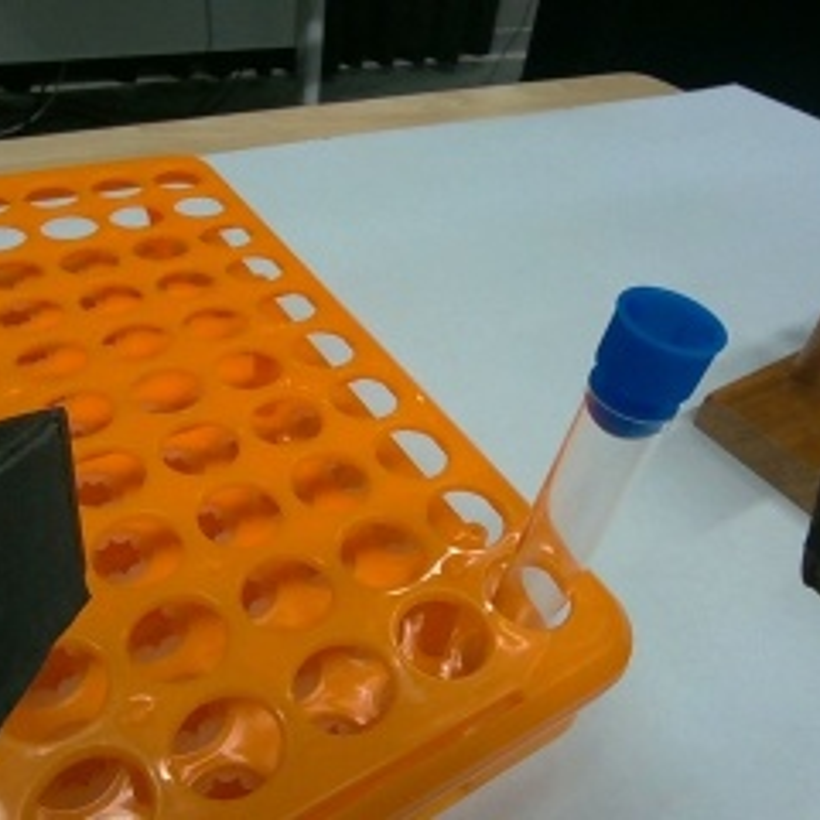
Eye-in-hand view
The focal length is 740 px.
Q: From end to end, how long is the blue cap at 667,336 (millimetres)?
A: 23mm
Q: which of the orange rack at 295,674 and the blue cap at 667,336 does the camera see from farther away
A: The orange rack
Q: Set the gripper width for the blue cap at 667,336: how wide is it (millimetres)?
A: 14mm
